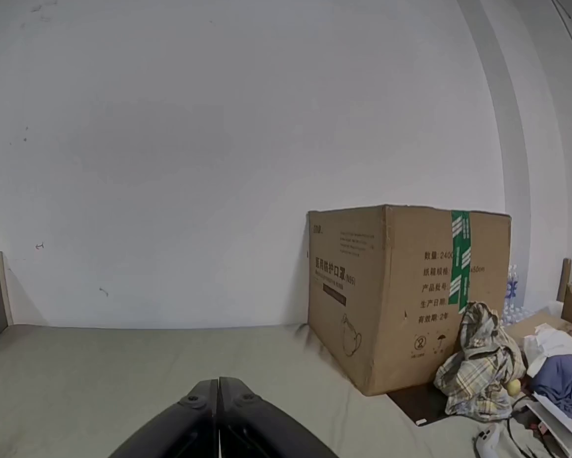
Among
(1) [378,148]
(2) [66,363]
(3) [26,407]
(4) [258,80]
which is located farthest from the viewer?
(1) [378,148]

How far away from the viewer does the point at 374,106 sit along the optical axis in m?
1.286

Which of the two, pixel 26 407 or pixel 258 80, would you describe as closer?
pixel 26 407

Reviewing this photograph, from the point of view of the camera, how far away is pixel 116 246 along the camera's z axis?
3.425 feet

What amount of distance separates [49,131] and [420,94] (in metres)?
1.893

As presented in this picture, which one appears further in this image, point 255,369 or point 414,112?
point 414,112

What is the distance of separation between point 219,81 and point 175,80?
0.646ft

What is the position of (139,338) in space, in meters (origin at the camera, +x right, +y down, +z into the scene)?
(-0.567, 0.432, 0.941)

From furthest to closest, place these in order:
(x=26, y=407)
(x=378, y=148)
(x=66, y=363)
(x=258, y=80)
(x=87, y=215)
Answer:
1. (x=378, y=148)
2. (x=258, y=80)
3. (x=87, y=215)
4. (x=66, y=363)
5. (x=26, y=407)

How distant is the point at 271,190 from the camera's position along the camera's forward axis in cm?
119.2

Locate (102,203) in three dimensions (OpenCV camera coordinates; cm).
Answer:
(-77.8, -13.1, 102.5)

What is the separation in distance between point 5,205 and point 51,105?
0.558 m

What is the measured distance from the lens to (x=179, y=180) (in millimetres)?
1102

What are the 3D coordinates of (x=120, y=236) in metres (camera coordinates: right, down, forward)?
(-0.700, 0.018, 1.048)

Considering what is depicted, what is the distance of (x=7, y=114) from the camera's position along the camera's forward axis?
871 mm

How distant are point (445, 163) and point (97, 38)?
190.8cm

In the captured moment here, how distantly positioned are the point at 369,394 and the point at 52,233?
140.1cm

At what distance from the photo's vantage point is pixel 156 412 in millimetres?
519

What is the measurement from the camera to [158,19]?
1.051 m

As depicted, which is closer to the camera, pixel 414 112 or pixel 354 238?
pixel 354 238

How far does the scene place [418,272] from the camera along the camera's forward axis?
67.0 centimetres

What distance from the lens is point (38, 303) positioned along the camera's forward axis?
943mm

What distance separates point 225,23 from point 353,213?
110.3cm
